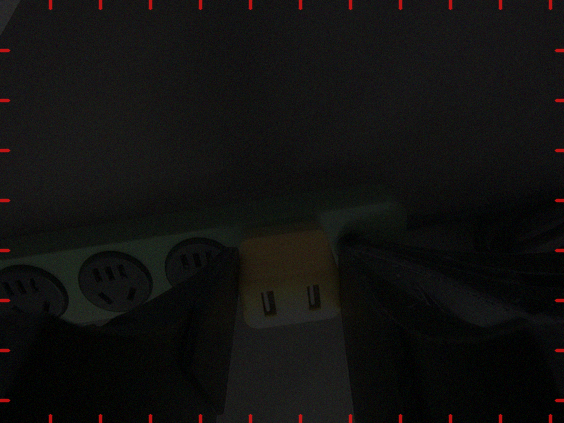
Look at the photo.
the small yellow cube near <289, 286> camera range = 135 millimetres
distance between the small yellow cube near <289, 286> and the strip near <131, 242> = 90 millimetres
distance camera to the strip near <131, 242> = 174 millimetres
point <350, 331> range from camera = 117 millimetres
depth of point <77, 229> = 194 millimetres
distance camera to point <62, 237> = 188 millimetres
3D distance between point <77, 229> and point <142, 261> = 49 millimetres
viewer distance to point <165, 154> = 188 millimetres
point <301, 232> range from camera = 161 millimetres
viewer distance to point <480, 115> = 195 millimetres
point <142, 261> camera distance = 178 millimetres
